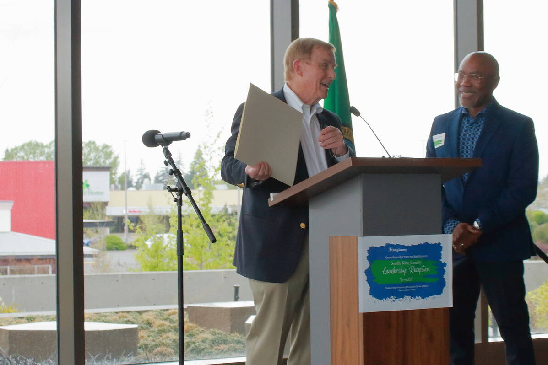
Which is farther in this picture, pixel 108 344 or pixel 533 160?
pixel 108 344

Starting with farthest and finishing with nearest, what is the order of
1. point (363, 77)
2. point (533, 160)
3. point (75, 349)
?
point (363, 77)
point (75, 349)
point (533, 160)

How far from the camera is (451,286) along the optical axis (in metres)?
2.84

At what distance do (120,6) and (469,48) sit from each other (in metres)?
2.20

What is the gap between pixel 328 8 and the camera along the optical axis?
17.3 feet

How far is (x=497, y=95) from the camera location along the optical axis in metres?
5.86

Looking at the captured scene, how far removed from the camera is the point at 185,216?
5.27m

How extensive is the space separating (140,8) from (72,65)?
0.59m

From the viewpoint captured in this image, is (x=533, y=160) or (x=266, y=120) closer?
(x=266, y=120)

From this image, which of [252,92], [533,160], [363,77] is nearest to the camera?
[252,92]

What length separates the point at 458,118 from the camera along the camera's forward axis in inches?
145

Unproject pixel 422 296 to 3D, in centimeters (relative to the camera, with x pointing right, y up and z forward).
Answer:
(47, -36, 275)

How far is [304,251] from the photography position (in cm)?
322

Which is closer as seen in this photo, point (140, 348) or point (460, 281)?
point (460, 281)

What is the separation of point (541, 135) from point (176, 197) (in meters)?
3.73

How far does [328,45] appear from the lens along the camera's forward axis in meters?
3.20

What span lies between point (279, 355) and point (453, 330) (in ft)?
2.77

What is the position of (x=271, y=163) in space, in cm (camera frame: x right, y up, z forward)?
(-1, 6, 292)

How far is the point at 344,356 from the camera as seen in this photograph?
274 cm

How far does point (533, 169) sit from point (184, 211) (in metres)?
2.42

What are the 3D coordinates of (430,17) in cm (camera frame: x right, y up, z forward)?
(101, 107, 567)

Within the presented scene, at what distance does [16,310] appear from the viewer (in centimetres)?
474

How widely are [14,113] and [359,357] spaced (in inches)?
111
